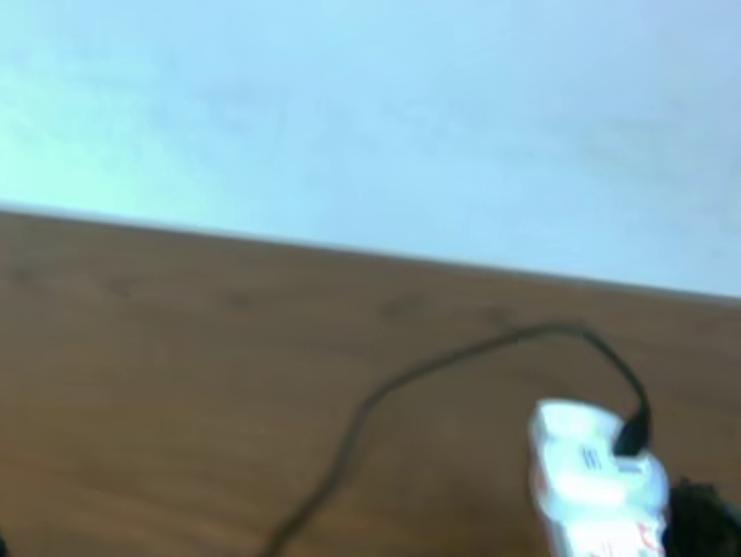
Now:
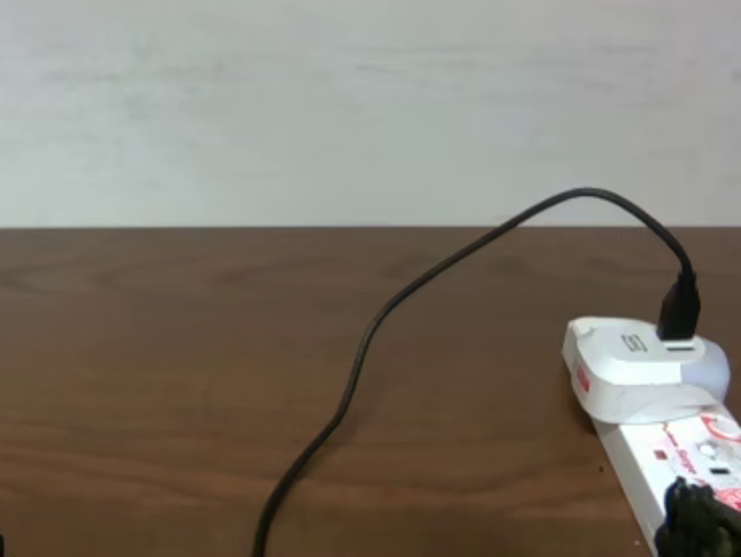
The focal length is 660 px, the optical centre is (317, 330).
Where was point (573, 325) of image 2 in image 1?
[543, 413]
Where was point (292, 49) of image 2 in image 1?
[318, 83]
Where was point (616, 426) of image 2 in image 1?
[564, 527]
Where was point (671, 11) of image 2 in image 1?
[686, 96]
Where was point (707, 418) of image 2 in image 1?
[643, 526]
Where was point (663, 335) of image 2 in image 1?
[618, 451]
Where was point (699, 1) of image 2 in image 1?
[714, 91]
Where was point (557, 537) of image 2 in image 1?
out of view
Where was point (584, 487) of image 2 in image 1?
out of view
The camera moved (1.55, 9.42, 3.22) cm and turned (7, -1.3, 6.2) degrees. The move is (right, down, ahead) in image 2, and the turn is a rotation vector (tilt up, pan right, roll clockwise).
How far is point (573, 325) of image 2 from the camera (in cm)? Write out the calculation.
Same point in image 1: (543, 413)
Lens distortion: small
Without the rotation = (543, 413) rotated by (-7, 1.3, -6.2) degrees = (577, 471)
Shift in y = 471 − 325 = 146 px
Pixels from centre = 471 − 330 = 141 px
Depth = (focal length × move down − pixels from centre × move ahead) / shift = (660 × 9.42 − 141 × 3.22) / 146 = (6217.2 − 454.02) / 146 = 5763.18 / 146 = 39.5 cm
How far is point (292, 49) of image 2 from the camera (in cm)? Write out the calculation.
Same point in image 1: (318, 83)
Lens distortion: small
Without the rotation = (318, 83) rotated by (-7, 1.3, -6.2) degrees = (311, 172)
Shift in y = 172 − 49 = 123 px
Pixels from centre = 172 − 330 = -158 px
Depth = (focal length × move down − pixels from centre × move ahead) / shift = (660 × 9.42 − (-158) × 3.22) / 123 = (6217.2 − (-508.76)) / 123 = 6725.96 / 123 = 54.7 cm
